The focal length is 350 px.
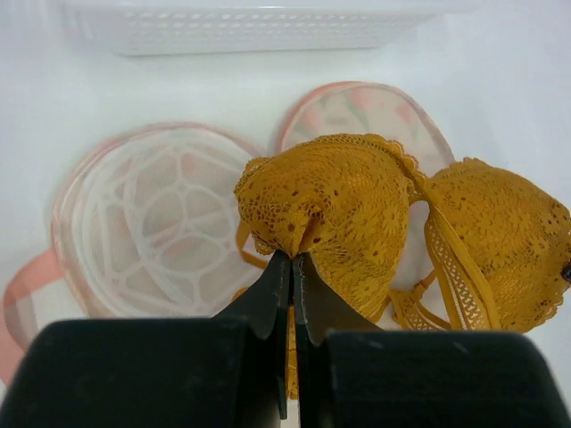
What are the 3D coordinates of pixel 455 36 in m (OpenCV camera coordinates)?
(0.206, -0.222, 0.428)

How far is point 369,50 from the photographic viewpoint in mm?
379

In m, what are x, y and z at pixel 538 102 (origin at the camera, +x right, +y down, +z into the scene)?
(0.327, -0.148, 0.453)

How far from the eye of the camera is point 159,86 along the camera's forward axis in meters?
0.295

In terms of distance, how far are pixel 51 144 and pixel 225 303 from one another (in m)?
0.178

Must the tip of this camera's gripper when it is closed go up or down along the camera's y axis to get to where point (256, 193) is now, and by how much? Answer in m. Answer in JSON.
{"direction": "up", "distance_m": 0.028}

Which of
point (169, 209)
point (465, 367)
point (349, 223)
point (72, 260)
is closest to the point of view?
point (465, 367)

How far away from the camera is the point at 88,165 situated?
0.248 meters

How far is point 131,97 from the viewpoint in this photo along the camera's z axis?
0.286 metres

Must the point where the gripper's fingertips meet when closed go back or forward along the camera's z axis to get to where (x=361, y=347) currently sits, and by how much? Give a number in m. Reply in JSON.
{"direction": "back", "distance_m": 0.117}

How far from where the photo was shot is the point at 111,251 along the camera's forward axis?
25.0cm

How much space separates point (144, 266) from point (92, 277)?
35 millimetres

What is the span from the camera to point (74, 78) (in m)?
0.275

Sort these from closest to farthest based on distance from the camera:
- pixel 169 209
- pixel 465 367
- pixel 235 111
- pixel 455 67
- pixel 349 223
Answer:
pixel 465 367 → pixel 349 223 → pixel 169 209 → pixel 235 111 → pixel 455 67

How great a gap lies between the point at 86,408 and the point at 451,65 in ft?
1.581

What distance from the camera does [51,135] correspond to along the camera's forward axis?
0.261 metres

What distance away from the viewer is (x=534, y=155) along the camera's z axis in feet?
1.408

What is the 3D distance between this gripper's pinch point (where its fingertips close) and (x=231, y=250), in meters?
0.141

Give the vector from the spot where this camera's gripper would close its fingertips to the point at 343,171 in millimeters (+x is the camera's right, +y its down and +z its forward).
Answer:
(22, -38, 2)

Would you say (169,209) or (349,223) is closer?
(349,223)

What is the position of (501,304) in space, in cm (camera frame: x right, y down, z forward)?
(13.6, 5.8, 22.2)

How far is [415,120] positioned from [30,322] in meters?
0.385

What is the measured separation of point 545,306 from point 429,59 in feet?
0.983

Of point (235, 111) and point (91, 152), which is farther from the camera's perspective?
point (235, 111)

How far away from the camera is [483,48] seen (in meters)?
0.440

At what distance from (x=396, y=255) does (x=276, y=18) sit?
20.2 cm

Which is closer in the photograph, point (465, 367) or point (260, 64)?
point (465, 367)
